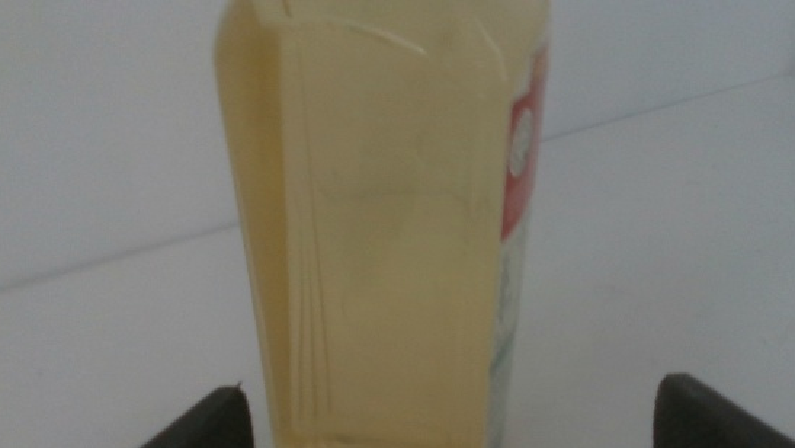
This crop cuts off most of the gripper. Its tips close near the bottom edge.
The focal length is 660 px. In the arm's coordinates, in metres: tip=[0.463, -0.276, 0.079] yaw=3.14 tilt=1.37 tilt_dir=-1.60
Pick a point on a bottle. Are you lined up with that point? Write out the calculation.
Bottle: pixel (368, 278)
Where the gripper would land if it went straight down: below the image
Offset right in the image ~ -0.021 m
Offset up in the image ~ 0.112 m
Image right, in the arm's axes = (cos(yaw), sin(yaw)) = (cos(3.14), sin(3.14)) = (-1.000, 0.002)
Image up, in the arm's axes = (-sin(yaw), cos(yaw)) = (-0.002, -1.000)
Move = offset right * image right + offset up * image up = -0.021 * (-1.000, 0.002) + 0.112 * (-0.002, -1.000) = (0.021, -0.112) m
Target = tip + move = (0.463, -0.276) + (0.021, -0.112) = (0.484, -0.388) m
Length of the move = sqrt(0.021**2 + (-0.112)**2) = 0.114 m
Lined up (within 0.02 m)? 0.114 >= 0.02, so no
